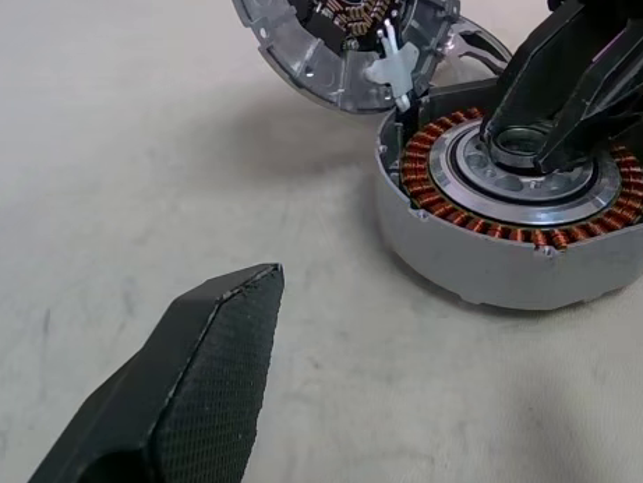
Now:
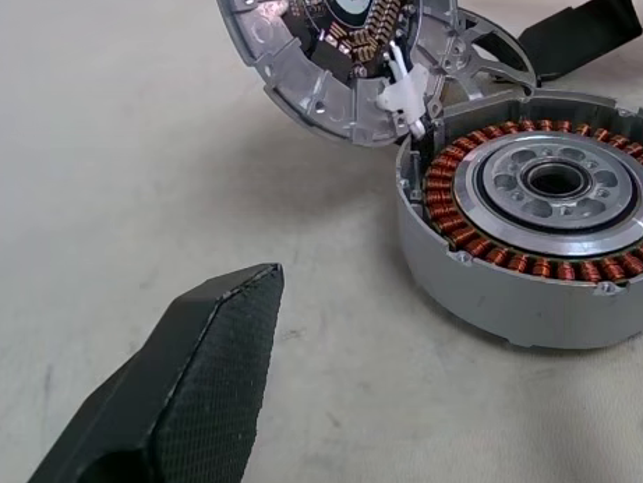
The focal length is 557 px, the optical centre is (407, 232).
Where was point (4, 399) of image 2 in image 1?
[4, 336]
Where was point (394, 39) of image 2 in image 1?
[388, 18]
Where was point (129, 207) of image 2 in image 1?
[124, 169]
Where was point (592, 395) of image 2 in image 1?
[552, 348]
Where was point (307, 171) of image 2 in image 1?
[296, 143]
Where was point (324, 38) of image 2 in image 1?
[320, 10]
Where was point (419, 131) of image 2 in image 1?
[404, 106]
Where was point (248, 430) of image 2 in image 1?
on the gripper
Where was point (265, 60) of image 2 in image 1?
[261, 23]
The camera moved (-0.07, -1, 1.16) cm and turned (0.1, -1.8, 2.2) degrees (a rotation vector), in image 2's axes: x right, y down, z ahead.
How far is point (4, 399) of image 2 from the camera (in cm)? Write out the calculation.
Match in image 1: (4, 336)
Lens distortion: too large to triangulate
Estimated depth ≈ 13.7 cm
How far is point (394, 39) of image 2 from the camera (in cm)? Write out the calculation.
Match in image 1: (388, 18)
Lens distortion: small
Without the rotation = (388, 18) rotated by (-0.1, 1.8, -2.2) degrees = (397, 20)
Disparity in y = 20 − 39 = -19 px
Pixels from centre = 20 − 232 = -212 px
Depth = (focal length × move down − pixels from centre × move ahead) ÷ disparity = (557 × (-1) − (-212) × 1.16) ÷ (-19) = (-557 − (-245.92)) ÷ (-19) = -311.08 ÷ (-19) = 16.4 cm
